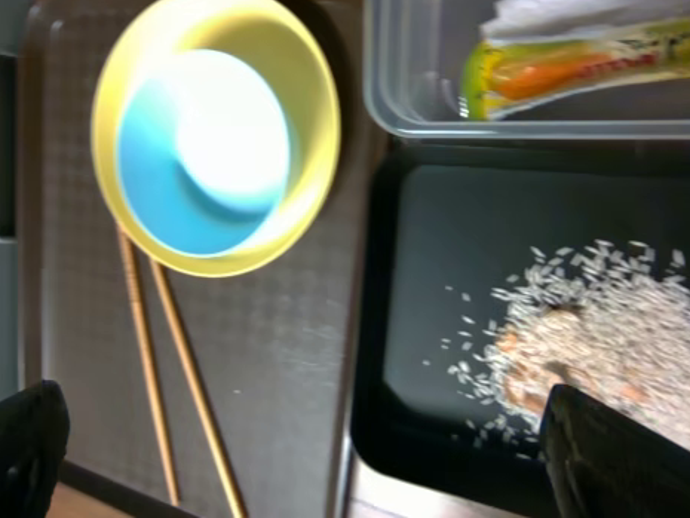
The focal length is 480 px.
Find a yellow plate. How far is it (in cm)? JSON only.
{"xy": [229, 20], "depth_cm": 30.9}
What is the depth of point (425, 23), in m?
0.27
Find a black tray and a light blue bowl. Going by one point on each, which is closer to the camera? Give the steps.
Black tray: pixel (472, 204), depth ≈ 27.3 cm
Light blue bowl: pixel (202, 155), depth ≈ 33.5 cm
Depths: 27.3 < 33.5
Answer: black tray
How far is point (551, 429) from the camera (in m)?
0.09
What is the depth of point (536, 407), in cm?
27.2
